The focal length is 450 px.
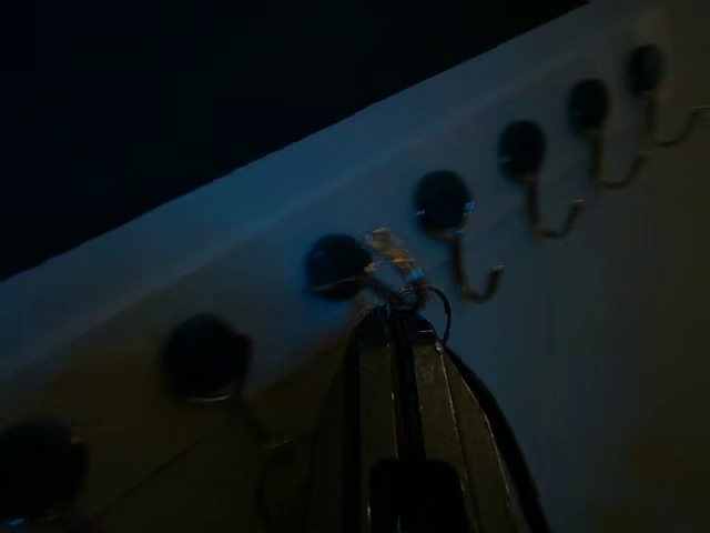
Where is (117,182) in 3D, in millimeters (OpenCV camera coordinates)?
(-54, -20, 100)

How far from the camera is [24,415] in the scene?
9.1cm

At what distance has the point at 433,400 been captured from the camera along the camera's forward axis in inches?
3.06

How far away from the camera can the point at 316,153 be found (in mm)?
121

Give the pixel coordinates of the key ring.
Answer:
(395,268)

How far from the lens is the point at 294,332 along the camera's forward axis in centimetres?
11.9

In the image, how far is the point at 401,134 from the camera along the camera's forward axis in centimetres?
13.3

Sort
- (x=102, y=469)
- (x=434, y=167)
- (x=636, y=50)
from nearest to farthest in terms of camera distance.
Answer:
(x=102, y=469) < (x=434, y=167) < (x=636, y=50)

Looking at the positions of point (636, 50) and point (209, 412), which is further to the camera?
point (636, 50)

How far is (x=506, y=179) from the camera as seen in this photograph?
15.5 cm

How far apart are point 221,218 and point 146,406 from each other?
0.157ft

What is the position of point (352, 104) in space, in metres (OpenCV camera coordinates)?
(-0.001, -0.047, 0.126)

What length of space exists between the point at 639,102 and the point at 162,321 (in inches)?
8.21

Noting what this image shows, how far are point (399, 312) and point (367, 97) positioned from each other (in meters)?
0.065

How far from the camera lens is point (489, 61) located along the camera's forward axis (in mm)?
149

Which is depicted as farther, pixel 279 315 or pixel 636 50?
pixel 636 50

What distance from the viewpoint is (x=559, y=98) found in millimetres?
165

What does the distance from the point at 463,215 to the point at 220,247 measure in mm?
75
